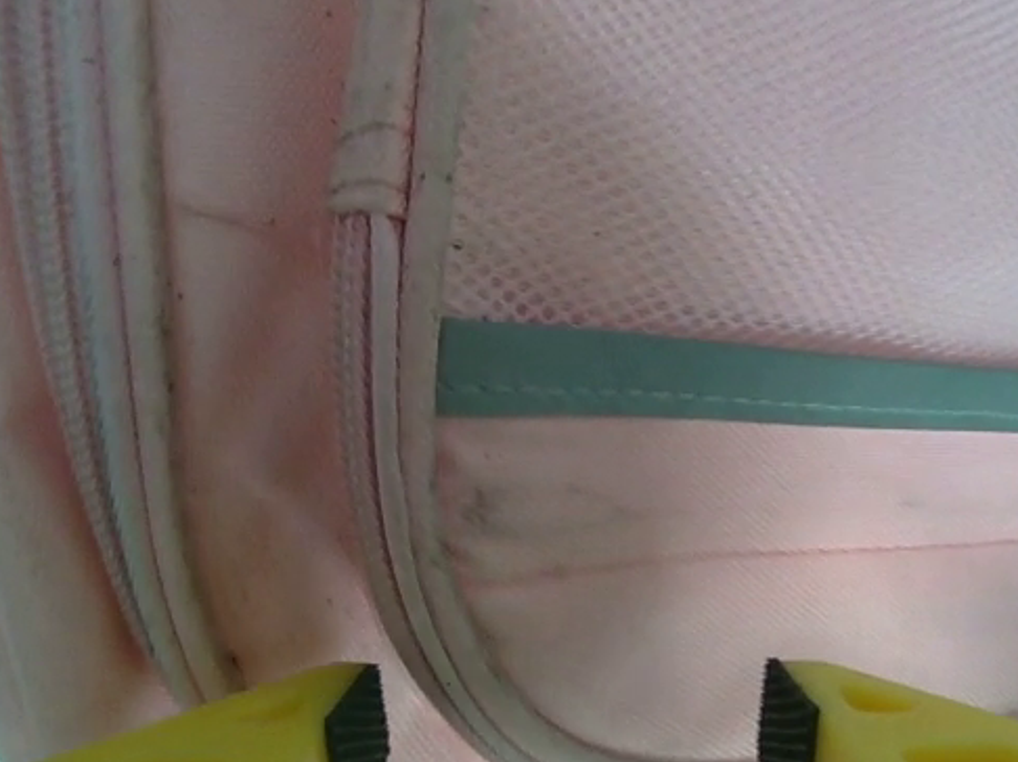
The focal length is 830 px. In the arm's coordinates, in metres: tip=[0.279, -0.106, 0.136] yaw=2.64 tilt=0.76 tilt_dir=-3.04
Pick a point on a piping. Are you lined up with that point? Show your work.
Piping: at (392, 524)
Going straight down, the gripper lands at: (530, 680)
Offset right in the image ≈ -0.018 m
Offset up in the image ≈ 0.022 m
Image right, in the arm's axes = (cos(yaw), sin(yaw)) = (cos(2.64), sin(2.64)) = (-0.877, 0.481)
Image up, in the arm's axes = (-sin(yaw), cos(yaw)) = (-0.481, -0.877)
Move = offset right × image right + offset up × image up = -0.018 × (-0.877, 0.481) + 0.022 × (-0.481, -0.877) = (0.005, -0.028) m
New position = tip + move = (0.279, -0.106) + (0.005, -0.028) = (0.284, -0.134) m
Distance to move = √(0.005² + (-0.028)²) = 0.028 m
Lined up (within 0.02 m)? 0.028 ≥ 0.02, so no
